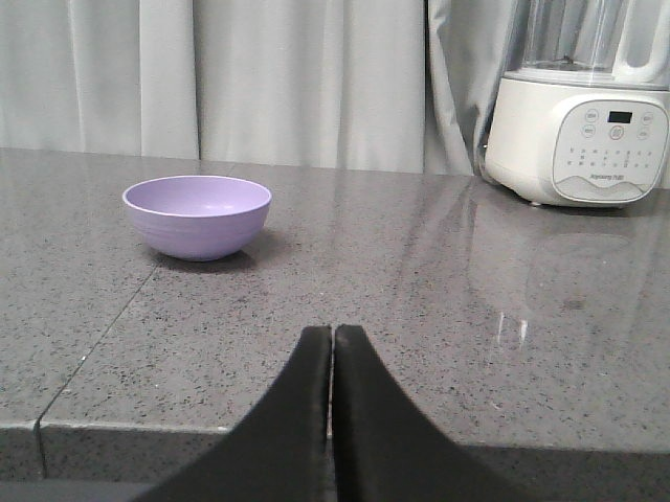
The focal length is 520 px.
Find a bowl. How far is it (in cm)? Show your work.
Pixel: (197, 217)
Opposite edges: (130, 218), (265, 218)
Size in the image = 265 - 130 = 135 px
Physical size ~ 11.5 cm
Depth = focal length * physical size / size in the image = 520 * 11.5 / 135 = 44.3 cm
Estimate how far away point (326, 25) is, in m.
0.82
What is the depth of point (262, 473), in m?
0.06
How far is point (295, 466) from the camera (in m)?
0.07
